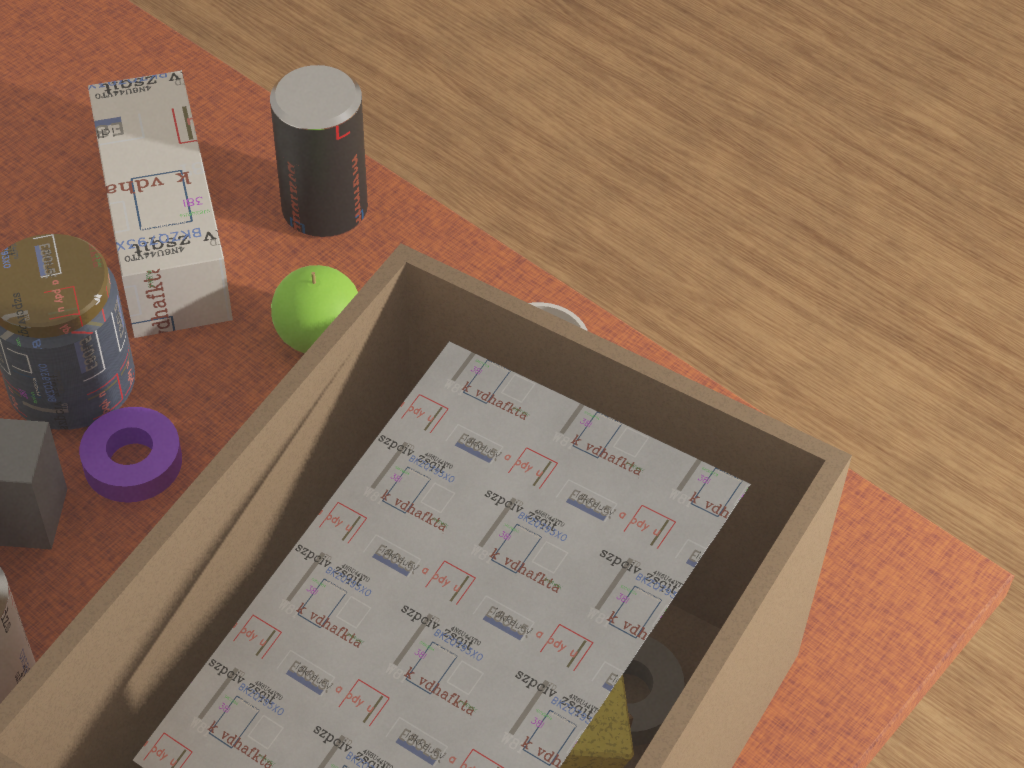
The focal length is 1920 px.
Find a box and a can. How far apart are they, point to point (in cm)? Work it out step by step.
Box: at (159, 204), depth ≈ 138.7 cm
Can: at (320, 150), depth ≈ 138.5 cm
Gap in the image plane ≈ 12.2 cm
Depth gap = 138.7 − 138.5 = 0.2 cm
Distance = √(gap in the image plane² + depth gap²) = √(12.2² + 0.2²) = 12.2 cm
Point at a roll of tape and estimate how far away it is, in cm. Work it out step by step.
Position in the image: (141, 473)
Edge pixels: (83, 466), (179, 442)
Size in the image = √((179 − 83)² + (466 − 442)²) = 99 px
Physical size ≈ 6.6 cm
Depth = focal length × physical size / size in the image = 1920 × 6.6 / 99 = 128.0 cm
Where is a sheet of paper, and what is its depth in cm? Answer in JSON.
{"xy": [457, 589], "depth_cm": 103.8}
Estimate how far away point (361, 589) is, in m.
1.055
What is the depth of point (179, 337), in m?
1.400
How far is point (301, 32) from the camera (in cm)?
272.6
